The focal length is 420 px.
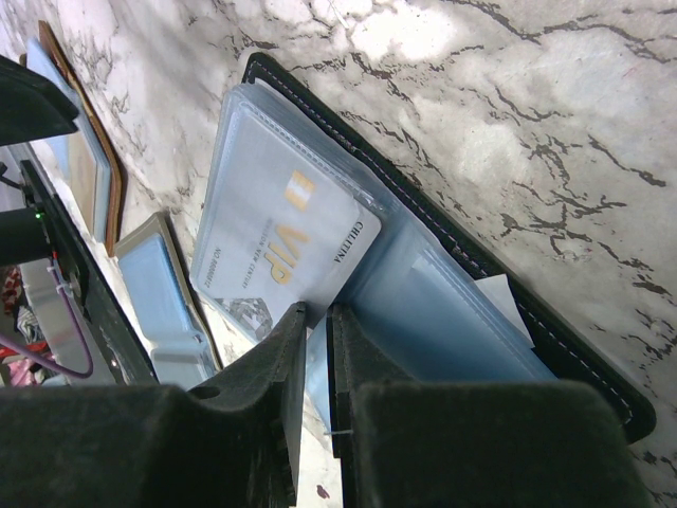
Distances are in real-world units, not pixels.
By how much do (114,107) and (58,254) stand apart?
31.0cm

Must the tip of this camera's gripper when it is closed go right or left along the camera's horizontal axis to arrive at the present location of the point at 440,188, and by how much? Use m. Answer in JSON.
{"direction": "right", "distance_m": 0.033}

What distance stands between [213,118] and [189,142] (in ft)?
0.091

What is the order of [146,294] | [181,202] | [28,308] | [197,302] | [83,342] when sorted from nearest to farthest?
1. [181,202]
2. [197,302]
3. [146,294]
4. [83,342]
5. [28,308]

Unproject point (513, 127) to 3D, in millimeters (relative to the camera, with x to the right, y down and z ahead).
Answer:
(39, -30, 94)

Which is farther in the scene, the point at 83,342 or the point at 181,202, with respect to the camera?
the point at 83,342

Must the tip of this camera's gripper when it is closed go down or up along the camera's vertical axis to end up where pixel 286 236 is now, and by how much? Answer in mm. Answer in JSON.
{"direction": "up", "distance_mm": 26}

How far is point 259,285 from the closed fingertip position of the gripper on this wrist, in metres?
0.027

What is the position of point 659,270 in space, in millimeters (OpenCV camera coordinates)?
(63, 3, 82)

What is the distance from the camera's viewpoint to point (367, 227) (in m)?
0.116

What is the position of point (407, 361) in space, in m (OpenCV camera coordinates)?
(0.020, 0.031, 0.123)

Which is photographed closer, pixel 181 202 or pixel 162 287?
pixel 181 202

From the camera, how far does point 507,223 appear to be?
0.333 ft

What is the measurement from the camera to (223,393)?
7.2cm

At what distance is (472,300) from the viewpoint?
0.342ft

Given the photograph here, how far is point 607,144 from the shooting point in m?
0.082

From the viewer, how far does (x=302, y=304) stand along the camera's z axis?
142 millimetres

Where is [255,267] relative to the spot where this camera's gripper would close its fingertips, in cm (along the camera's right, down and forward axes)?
(-2.6, -1.6, 0.4)

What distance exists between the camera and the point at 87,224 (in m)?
0.339

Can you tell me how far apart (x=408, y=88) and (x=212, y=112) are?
10.6cm

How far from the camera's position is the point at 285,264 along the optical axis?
142 mm

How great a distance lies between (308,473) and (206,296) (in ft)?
0.351

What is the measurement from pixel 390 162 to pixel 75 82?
286mm

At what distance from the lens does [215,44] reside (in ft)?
0.549

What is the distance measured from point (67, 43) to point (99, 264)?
0.639 ft

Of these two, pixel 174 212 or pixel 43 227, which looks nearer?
pixel 174 212

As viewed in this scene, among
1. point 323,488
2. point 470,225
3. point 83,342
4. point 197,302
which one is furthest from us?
point 83,342
